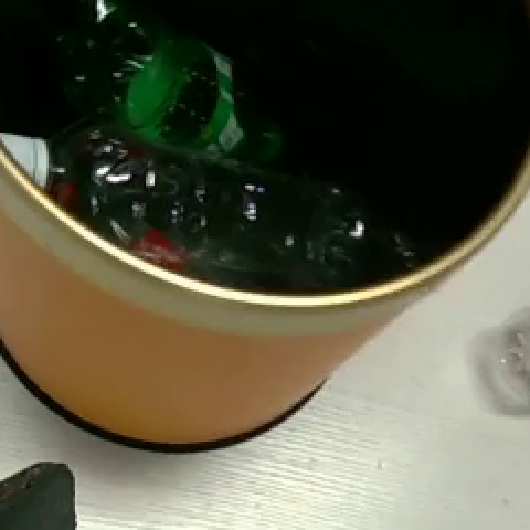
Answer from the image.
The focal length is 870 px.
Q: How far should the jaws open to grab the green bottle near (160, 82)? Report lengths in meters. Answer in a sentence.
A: It measures about 0.056 m.
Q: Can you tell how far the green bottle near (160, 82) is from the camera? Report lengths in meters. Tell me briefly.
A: Looks like 0.439 m.
